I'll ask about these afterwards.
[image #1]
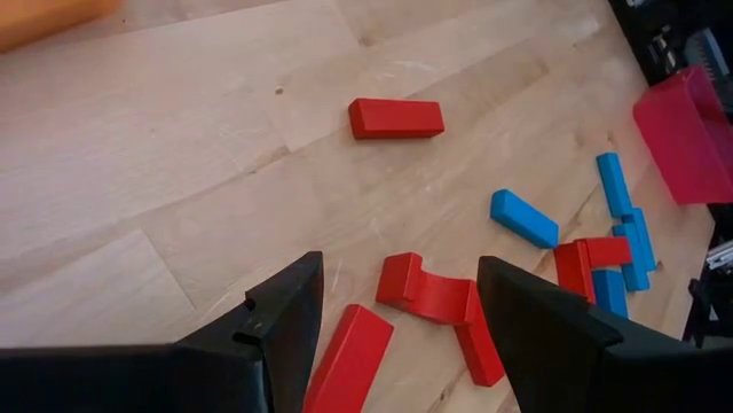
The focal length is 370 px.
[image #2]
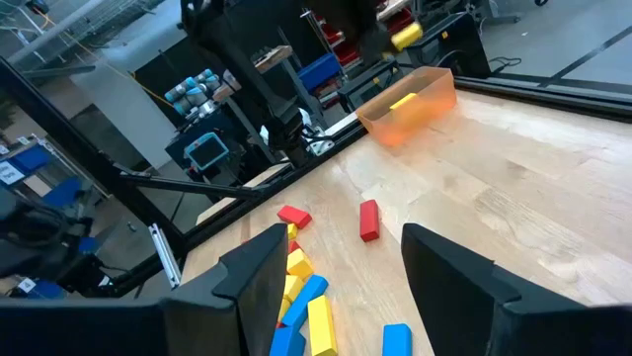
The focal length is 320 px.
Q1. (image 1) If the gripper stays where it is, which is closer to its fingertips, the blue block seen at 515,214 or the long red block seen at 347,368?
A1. long red block

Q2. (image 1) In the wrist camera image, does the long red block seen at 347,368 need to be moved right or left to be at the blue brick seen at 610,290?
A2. right

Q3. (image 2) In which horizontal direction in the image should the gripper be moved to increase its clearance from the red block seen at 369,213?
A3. left

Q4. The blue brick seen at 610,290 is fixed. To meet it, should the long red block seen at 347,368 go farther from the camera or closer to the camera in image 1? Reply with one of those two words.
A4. farther

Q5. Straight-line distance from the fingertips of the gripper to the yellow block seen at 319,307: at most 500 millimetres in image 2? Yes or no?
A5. yes

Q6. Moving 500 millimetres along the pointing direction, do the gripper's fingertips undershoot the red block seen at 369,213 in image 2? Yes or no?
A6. no

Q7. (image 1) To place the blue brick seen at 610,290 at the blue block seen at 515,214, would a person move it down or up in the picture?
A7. up

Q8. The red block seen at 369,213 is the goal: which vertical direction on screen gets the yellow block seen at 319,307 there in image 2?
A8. up

